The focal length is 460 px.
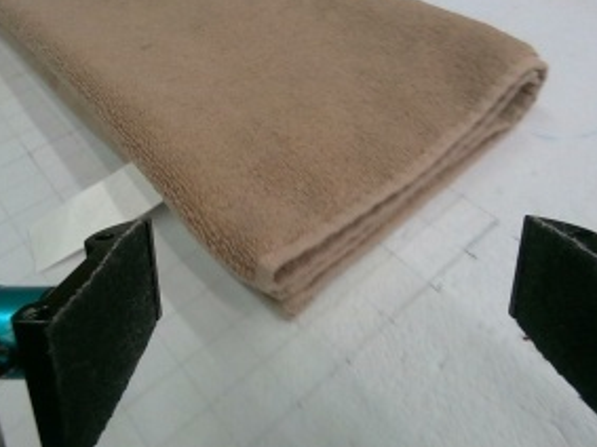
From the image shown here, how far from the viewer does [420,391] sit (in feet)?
0.520

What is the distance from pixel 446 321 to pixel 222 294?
88 mm

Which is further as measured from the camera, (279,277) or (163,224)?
(163,224)

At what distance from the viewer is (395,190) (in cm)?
18.9

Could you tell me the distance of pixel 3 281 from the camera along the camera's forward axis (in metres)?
0.193

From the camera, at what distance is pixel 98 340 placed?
7.4cm

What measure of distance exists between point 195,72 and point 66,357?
20.2cm

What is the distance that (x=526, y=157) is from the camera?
229mm

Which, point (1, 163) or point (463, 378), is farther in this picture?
point (1, 163)

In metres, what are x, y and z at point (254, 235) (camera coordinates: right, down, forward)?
(-0.016, 0.004, 0.167)

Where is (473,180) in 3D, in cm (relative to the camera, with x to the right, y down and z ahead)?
(8.3, -2.1, 22.0)

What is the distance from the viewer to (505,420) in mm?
151

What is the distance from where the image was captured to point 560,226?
0.297ft

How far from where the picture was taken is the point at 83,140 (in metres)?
0.247

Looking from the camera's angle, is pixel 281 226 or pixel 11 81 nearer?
pixel 281 226

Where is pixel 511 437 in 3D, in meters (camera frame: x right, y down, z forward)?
(0.068, 0.069, 0.148)

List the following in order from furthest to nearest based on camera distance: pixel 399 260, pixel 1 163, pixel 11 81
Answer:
1. pixel 11 81
2. pixel 1 163
3. pixel 399 260

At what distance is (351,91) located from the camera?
22.6cm

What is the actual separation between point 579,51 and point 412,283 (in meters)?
0.205

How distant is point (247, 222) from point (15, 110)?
0.187m

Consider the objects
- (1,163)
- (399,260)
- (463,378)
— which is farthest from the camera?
(1,163)

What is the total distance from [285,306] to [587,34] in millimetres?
270

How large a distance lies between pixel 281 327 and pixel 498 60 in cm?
15.8
